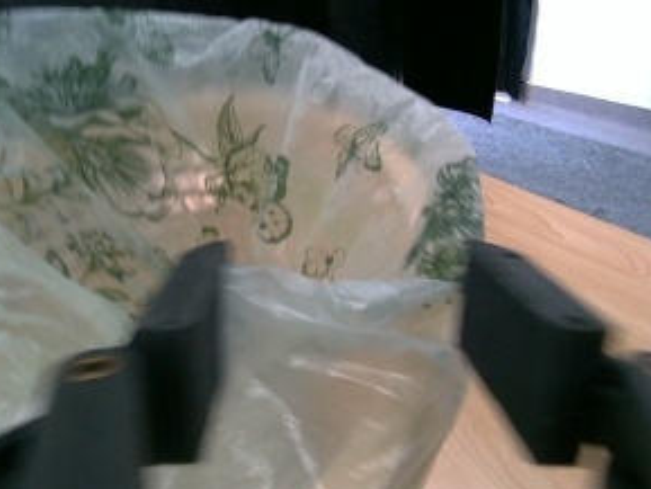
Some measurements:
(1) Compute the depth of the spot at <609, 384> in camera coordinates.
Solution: 70 millimetres
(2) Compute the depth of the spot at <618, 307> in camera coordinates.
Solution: 431 millimetres
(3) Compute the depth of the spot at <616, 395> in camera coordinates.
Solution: 67 millimetres
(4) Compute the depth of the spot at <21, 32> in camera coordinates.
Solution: 198 millimetres
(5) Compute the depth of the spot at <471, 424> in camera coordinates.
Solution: 375 millimetres
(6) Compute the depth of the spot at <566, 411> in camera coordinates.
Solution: 72 millimetres
